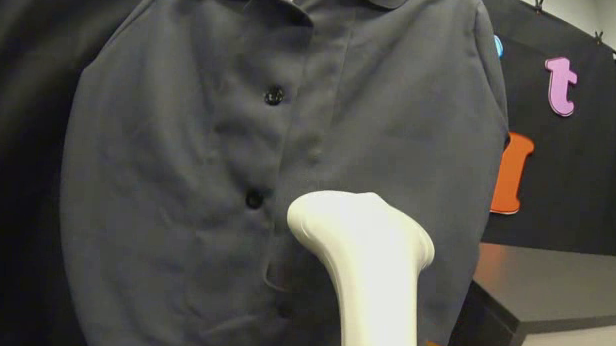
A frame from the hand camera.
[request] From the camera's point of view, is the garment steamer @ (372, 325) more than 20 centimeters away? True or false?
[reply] False
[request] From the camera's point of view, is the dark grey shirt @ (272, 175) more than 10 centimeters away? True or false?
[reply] True
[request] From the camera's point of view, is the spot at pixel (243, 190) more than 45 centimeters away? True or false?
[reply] False
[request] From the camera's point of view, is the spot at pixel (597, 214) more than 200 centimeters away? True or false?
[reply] False
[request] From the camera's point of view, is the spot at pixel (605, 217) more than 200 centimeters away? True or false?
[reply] False
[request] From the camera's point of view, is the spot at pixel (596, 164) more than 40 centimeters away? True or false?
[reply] True
